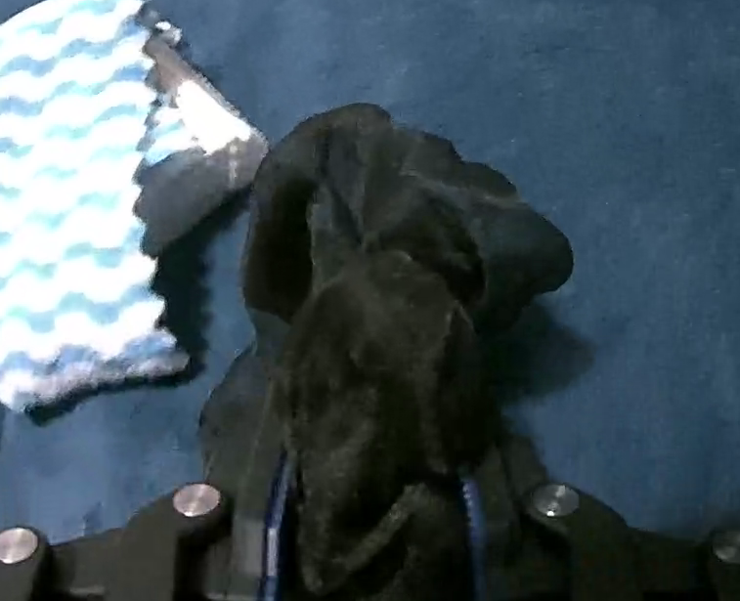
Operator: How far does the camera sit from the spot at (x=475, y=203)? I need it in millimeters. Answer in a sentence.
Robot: The spot at (x=475, y=203) has a depth from the camera of 112 mm.
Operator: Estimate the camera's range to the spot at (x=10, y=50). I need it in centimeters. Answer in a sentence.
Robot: The distance between the lens and the spot at (x=10, y=50) is 16.8 cm.
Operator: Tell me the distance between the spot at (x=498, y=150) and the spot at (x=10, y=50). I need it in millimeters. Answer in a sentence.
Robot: The direct distance between the spot at (x=498, y=150) and the spot at (x=10, y=50) works out to 167 mm.
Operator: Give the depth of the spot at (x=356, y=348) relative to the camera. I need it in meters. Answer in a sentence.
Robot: Measured from the camera, the spot at (x=356, y=348) is 0.095 m away.
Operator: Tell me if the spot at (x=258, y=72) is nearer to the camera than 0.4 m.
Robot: yes
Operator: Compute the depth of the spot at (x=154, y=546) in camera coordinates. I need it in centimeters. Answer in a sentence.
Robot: The spot at (x=154, y=546) is at a depth of 7.2 cm.
